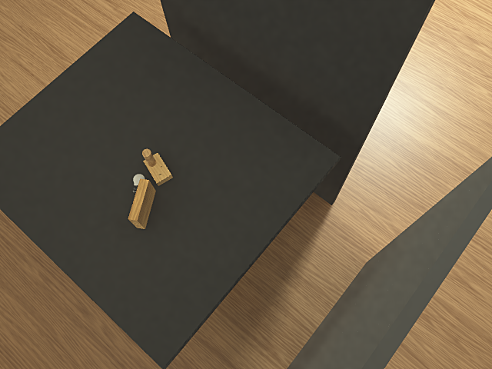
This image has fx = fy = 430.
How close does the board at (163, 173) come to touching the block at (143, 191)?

1.3 centimetres

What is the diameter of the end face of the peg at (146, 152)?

2.0 centimetres

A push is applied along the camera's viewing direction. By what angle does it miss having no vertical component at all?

69 deg

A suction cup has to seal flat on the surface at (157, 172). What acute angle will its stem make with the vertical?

2 deg

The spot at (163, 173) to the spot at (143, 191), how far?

8.9 centimetres

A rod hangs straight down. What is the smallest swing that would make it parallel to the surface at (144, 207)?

1 deg

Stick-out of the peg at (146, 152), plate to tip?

5.6 centimetres

